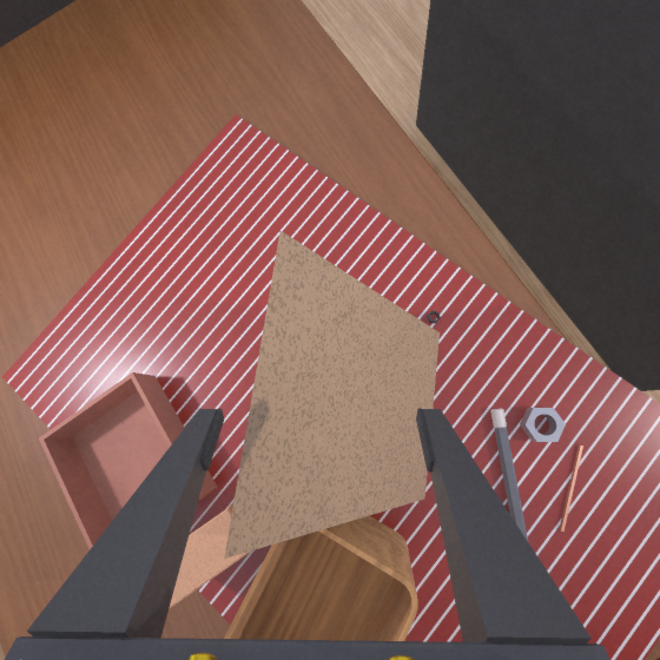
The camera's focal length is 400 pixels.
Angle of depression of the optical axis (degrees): 76°
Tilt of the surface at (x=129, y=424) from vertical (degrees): 90°
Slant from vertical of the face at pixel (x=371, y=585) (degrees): 90°
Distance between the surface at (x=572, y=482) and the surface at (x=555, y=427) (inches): 1.7 inches
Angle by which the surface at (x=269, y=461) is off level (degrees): 63°
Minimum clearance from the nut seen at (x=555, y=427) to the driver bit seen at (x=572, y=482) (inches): 0.7 inches
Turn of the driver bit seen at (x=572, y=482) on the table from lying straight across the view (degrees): 71°
